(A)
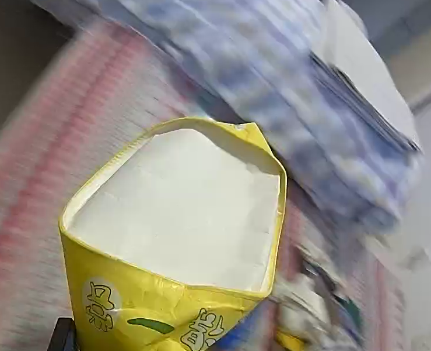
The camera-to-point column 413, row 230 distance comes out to 138.1 centimeters.
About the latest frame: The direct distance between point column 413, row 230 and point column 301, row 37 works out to 125.0 centimeters.
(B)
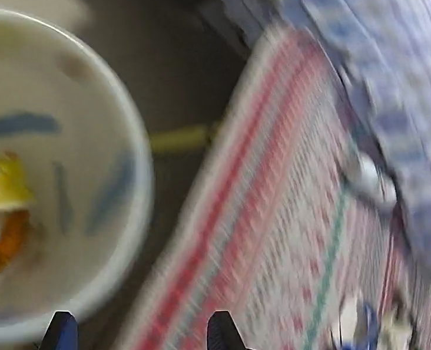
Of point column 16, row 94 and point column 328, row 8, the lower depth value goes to point column 16, row 94.
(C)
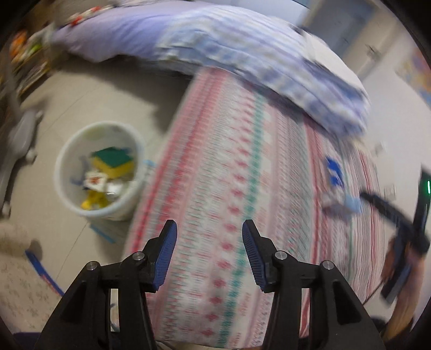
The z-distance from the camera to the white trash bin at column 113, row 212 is 22.5 centimeters.
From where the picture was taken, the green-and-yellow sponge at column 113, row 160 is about 28.7 centimeters away.
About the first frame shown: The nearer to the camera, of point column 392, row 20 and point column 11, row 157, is point column 11, row 157.
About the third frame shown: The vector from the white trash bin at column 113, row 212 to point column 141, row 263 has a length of 19.7 centimeters.
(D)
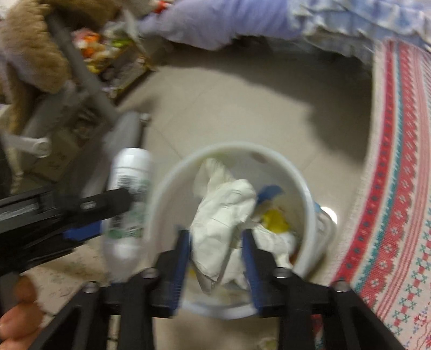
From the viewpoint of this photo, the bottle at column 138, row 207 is 14.9 centimeters away.
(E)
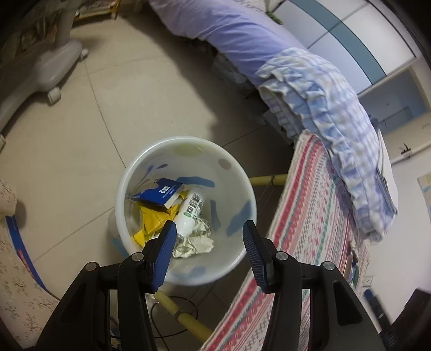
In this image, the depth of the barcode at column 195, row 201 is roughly 29.1 centimeters.
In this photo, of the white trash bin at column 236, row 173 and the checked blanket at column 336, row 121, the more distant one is the checked blanket.
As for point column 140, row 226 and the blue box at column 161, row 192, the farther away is the blue box at column 161, row 192.
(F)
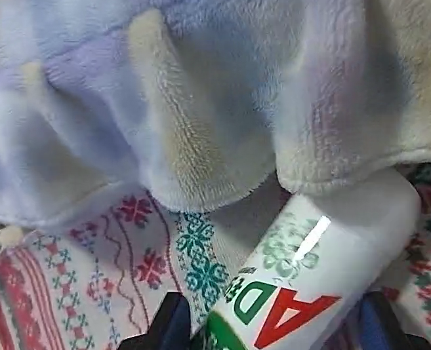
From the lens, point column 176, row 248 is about 16.0 centimeters away.
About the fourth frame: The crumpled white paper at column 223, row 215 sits 12.4 centimeters from the camera.
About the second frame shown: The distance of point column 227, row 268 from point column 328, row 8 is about 34.8 centimeters.
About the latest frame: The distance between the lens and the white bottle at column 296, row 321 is 9.6 centimeters.
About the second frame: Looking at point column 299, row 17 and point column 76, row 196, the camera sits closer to point column 76, row 196.
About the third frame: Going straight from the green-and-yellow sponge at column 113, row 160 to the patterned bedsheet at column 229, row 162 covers 22.5 centimeters.
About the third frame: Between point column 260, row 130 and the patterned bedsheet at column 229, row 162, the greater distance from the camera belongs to point column 260, row 130.
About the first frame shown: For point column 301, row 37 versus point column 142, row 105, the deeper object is point column 301, row 37.
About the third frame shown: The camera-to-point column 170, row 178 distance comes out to 24.4 centimeters.
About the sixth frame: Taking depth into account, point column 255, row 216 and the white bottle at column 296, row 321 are 5.5 centimeters apart.
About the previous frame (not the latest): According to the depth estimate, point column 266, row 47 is 39.9 centimeters from the camera.
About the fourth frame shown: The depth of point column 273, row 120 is 60.3 centimeters.
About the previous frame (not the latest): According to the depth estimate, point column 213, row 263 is 21.2 centimeters from the camera.
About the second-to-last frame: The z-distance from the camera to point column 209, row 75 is 74.7 centimeters.
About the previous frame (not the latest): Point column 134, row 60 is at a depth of 57.0 centimeters.
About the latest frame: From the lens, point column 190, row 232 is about 15.9 centimeters away.
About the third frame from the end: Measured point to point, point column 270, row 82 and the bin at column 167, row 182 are 70.1 centimeters apart.
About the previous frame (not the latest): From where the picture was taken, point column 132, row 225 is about 21.8 centimeters away.
